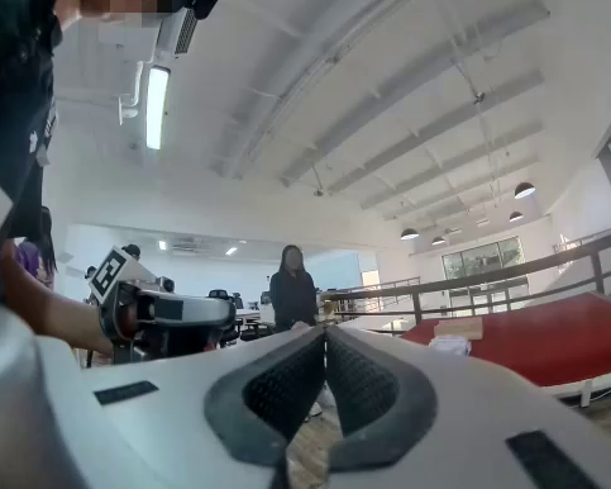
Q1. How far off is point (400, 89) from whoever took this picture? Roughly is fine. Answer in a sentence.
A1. Its depth is about 212 centimetres.

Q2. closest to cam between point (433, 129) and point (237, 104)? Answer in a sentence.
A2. That would be point (237, 104).

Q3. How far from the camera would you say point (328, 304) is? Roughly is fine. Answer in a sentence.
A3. I'd estimate 223 centimetres.

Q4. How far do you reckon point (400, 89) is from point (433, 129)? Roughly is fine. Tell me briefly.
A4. 150 centimetres or so.

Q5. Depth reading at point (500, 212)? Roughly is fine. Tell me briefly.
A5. Around 484 centimetres.

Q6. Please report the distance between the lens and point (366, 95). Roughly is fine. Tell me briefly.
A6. Maybe 238 centimetres.

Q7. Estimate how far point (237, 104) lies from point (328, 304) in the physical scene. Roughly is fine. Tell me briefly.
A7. Looks like 303 centimetres.

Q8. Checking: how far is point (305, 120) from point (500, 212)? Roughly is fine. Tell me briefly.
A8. About 743 centimetres apart.

